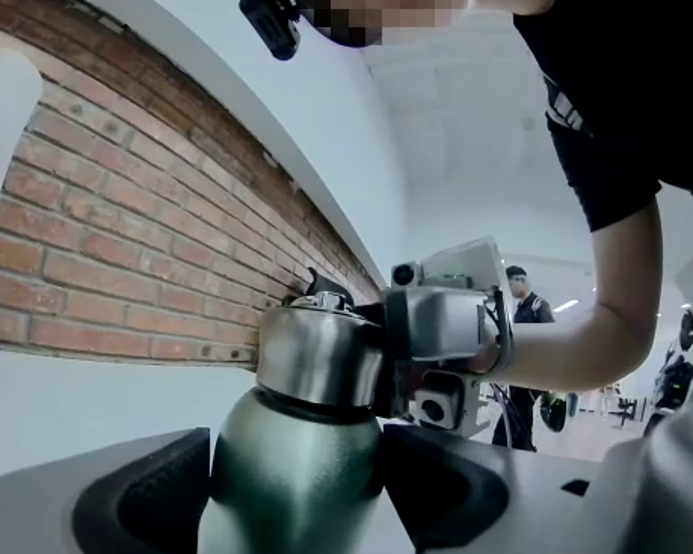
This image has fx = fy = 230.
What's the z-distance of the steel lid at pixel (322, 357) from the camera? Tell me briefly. Its depth is about 0.076 m.
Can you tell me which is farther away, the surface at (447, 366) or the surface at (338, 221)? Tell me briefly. The surface at (338, 221).
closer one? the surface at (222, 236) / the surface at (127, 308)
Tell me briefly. The surface at (127, 308) sits closer.
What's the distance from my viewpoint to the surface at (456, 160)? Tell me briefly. 2.613 m.
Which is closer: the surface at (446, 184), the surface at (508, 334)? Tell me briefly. The surface at (508, 334) is closest.
